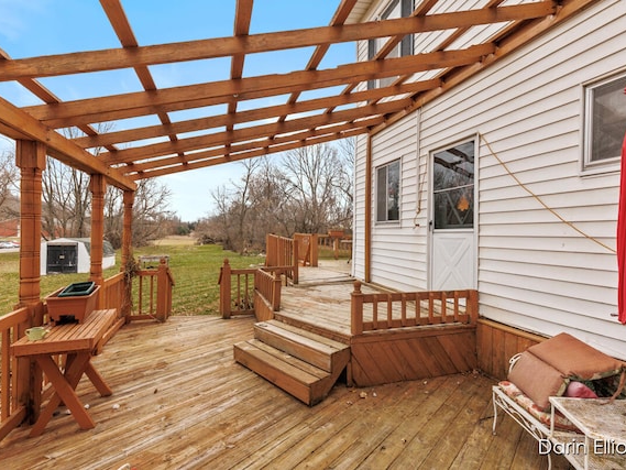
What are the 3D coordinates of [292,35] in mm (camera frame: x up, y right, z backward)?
(1583, -169, -2382)

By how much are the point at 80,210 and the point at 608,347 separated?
73.1ft

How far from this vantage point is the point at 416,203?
507 centimetres

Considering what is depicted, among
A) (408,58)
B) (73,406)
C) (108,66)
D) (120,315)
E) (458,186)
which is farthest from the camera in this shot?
(120,315)

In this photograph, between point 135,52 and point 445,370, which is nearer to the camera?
point 135,52

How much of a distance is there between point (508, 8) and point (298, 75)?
6.77 ft

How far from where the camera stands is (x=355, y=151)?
24.2 feet

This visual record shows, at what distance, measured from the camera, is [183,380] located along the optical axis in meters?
3.40

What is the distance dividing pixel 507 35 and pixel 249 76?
3.01 m

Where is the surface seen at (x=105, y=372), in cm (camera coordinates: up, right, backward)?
(-167, -252, -356)

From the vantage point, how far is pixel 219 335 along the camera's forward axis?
4.91m

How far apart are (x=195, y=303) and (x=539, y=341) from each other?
7.19 meters

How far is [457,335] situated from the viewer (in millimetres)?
3759

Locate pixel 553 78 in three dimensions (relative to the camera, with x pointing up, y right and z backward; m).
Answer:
(1.55, 2.39, -3.06)

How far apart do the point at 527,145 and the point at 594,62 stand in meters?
0.83

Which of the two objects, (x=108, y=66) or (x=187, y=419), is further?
(x=187, y=419)

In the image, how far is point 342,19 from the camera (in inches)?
94.5

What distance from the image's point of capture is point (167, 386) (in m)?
3.25

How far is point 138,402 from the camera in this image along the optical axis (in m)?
2.96

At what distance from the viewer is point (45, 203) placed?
16485 mm

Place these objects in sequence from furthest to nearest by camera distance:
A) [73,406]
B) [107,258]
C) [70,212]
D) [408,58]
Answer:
[70,212]
[107,258]
[408,58]
[73,406]

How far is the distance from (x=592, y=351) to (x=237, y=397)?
3.08 m
